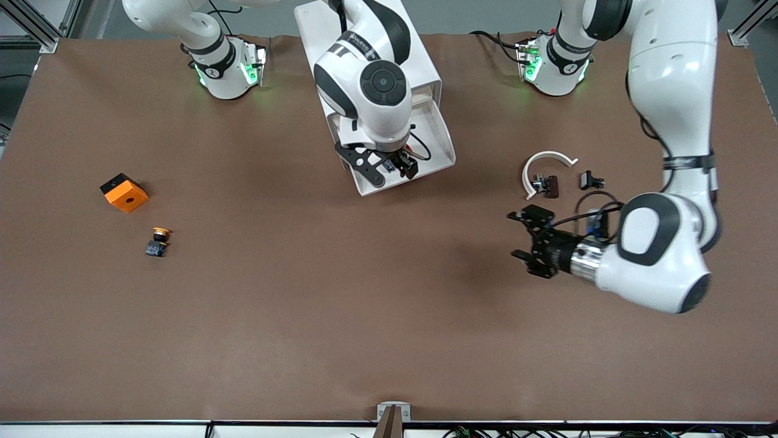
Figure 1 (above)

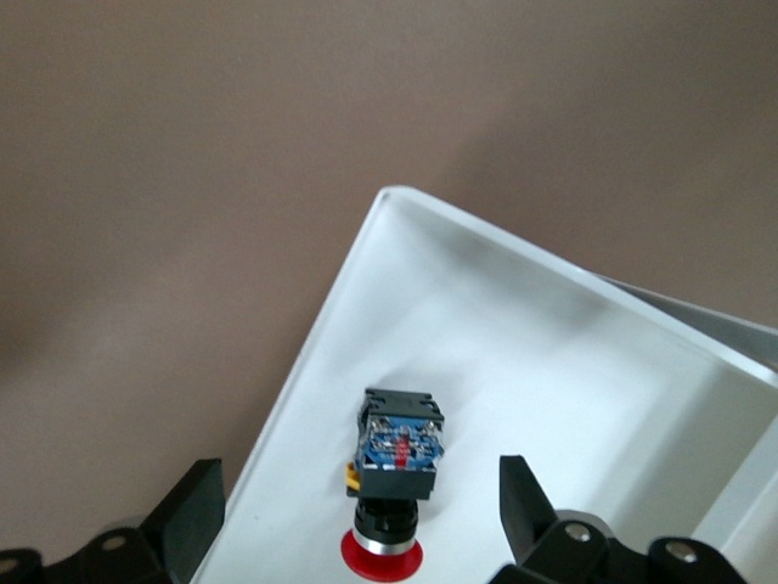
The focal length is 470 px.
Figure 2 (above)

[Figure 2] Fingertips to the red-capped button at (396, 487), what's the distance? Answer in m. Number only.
0.05
